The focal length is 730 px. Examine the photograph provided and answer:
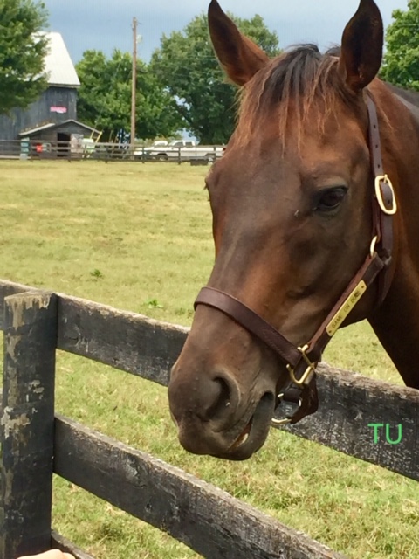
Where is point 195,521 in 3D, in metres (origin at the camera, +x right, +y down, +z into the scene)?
(-0.05, 0.83, 2.51)

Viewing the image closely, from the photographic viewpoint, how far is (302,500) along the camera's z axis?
4.12 metres

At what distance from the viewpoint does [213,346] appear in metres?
1.82

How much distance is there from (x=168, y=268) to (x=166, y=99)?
54.6m

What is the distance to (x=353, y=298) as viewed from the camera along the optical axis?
204cm

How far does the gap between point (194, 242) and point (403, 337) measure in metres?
12.4

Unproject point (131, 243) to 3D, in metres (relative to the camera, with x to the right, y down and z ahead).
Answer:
(-1.55, -0.72, 14.47)

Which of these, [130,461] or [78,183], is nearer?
[130,461]

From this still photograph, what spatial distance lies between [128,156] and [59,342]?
1579 inches

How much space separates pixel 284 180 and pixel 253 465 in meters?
2.95

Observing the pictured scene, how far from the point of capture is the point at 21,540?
3.09m

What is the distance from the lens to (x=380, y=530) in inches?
149

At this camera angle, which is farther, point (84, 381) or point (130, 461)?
point (84, 381)

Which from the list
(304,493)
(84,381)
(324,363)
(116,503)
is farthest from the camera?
(84,381)

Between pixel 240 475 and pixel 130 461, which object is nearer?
pixel 130 461

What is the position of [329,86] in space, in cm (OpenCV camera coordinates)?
(35, -56, 213)

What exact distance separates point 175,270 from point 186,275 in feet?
1.60

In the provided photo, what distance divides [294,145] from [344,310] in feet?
1.57

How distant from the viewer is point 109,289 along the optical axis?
32.6 ft

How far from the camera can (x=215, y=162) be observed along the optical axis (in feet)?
7.14

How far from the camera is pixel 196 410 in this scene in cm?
177

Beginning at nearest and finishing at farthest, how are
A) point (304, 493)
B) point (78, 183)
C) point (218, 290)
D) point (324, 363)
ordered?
point (218, 290), point (324, 363), point (304, 493), point (78, 183)

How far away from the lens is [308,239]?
6.40ft
